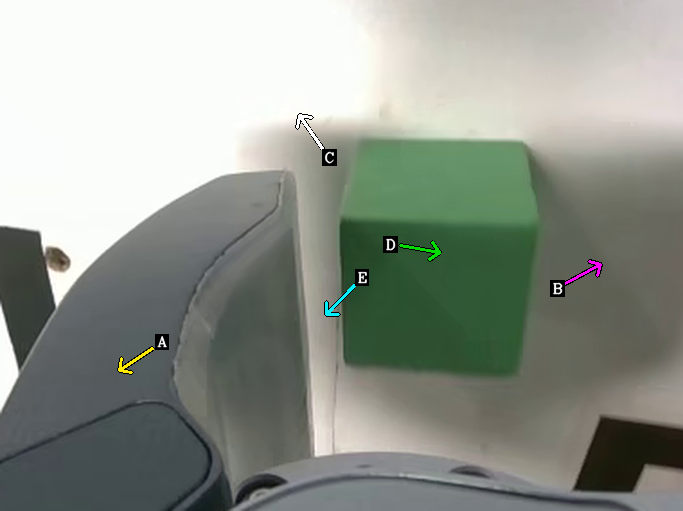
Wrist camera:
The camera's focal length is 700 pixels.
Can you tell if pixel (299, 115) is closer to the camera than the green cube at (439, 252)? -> No
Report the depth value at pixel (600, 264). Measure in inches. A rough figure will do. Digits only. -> 7
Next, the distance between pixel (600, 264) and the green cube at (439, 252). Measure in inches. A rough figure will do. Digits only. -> 3
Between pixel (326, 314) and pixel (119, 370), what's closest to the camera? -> pixel (119, 370)
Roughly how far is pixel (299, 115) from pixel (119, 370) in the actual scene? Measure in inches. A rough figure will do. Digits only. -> 4
